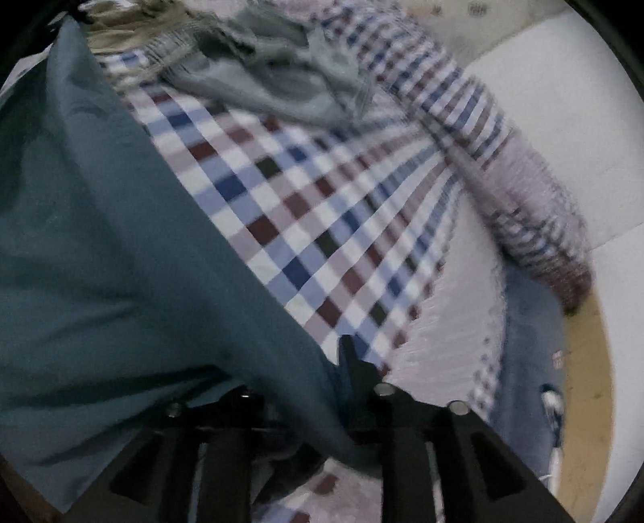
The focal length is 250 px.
| nearest pick (the spot at (426, 361), the spot at (270, 283)) | the spot at (270, 283) |
| distant one of the spot at (510, 246), the spot at (244, 118) | the spot at (510, 246) |
| the spot at (387, 204) depth estimate | 0.332 m |
| camera range to the spot at (410, 250) | 0.335 m |
| the spot at (255, 225) observed depth | 0.212 m |
| dist the spot at (387, 204) to the spot at (244, 118) | 0.223 m |
